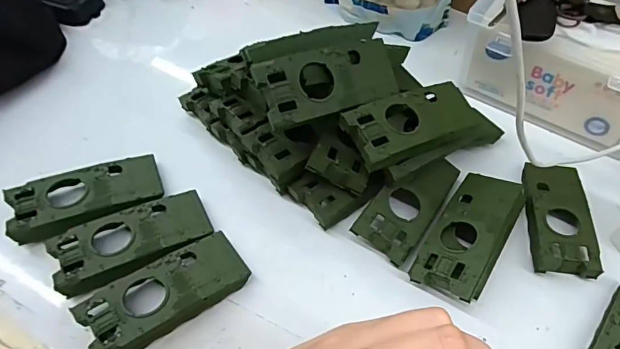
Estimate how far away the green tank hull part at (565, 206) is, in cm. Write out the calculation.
Edge pixels: (551, 166), (568, 273)
Real span ≈ 8.7 cm
Apparent span = √((568 − 551)² + (273 − 166)²) = 108 px
Focal length ≈ 440 px
Depth = focal length × real span / apparent span = 440 × 8.7 / 108 = 35.4 cm
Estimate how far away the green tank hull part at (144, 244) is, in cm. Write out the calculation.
Edge pixels: (53, 275), (206, 213)
Real span ≈ 12.1 cm
Apparent span = √((206 − 53)² + (275 − 213)²) = 165 px
Depth = focal length × real span / apparent span = 440 × 12.1 / 165 = 32.3 cm
